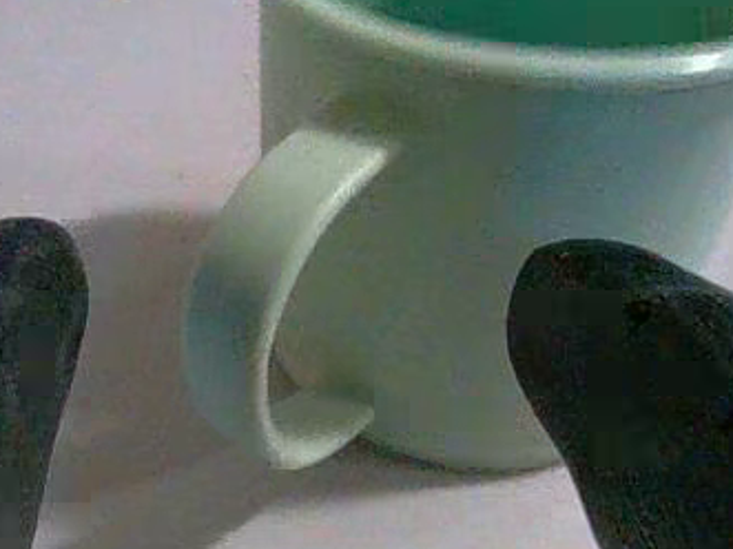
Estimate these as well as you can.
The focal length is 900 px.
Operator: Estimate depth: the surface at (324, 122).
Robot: 4.6 in
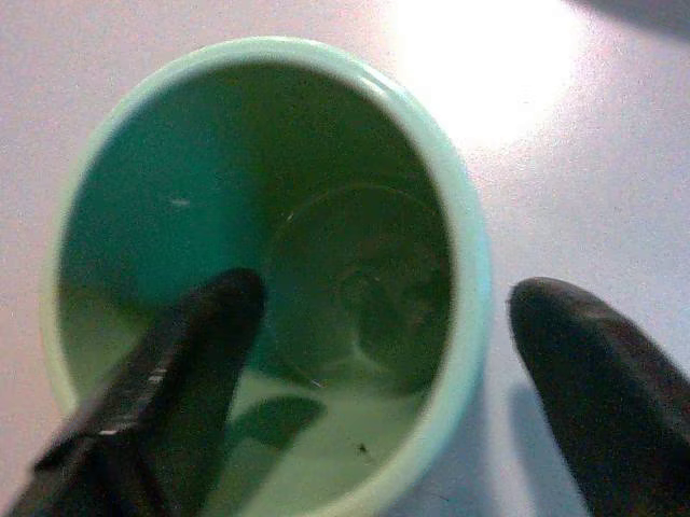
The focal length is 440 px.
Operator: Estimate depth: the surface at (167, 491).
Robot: 2.5 in
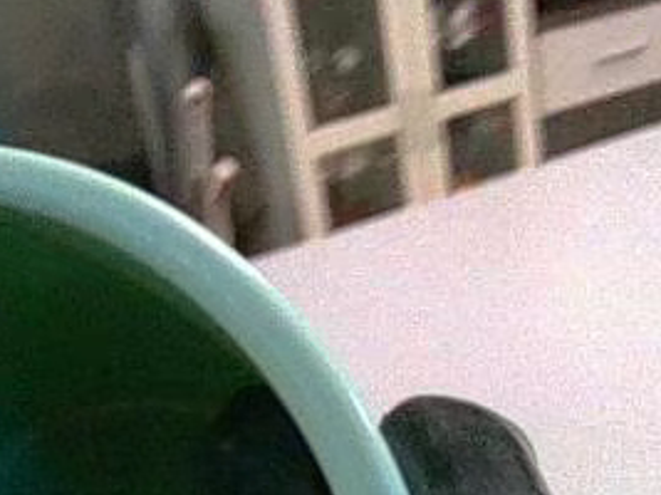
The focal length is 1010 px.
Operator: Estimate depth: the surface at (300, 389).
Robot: 2.8 in
